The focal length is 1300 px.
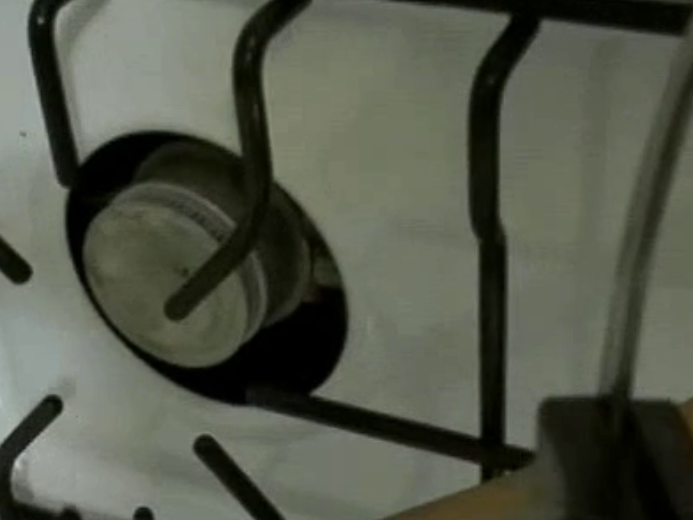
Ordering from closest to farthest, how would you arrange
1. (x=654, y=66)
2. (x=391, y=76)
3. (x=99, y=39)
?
(x=654, y=66), (x=391, y=76), (x=99, y=39)

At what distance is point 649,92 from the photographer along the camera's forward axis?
0.964 ft

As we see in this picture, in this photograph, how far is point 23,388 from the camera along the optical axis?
45.2cm

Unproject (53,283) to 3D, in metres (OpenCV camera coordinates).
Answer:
(-0.093, 0.008, 0.415)

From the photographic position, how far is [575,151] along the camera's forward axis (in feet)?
1.02

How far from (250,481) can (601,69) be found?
17.9 centimetres

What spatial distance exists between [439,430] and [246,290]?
70 mm

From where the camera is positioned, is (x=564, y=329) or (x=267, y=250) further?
(x=267, y=250)

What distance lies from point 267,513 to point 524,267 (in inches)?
4.97

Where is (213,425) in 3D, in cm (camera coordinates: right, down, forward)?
(-4.3, 5.4, 42.1)

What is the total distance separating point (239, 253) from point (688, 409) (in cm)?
11.9

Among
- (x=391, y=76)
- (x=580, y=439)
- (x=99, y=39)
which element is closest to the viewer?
(x=580, y=439)

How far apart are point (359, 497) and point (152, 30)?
159 millimetres

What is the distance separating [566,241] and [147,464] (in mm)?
190

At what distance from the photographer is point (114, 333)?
1.366ft

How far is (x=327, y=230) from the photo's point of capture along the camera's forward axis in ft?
1.17

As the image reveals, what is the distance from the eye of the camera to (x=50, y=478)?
474 mm

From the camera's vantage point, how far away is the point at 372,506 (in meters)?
0.41

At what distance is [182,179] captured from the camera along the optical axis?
370mm

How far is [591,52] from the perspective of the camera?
0.29m

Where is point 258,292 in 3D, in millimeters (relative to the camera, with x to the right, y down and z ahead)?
(-25, 10, 378)

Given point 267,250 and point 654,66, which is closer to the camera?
point 654,66

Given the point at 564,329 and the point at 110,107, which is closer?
the point at 564,329
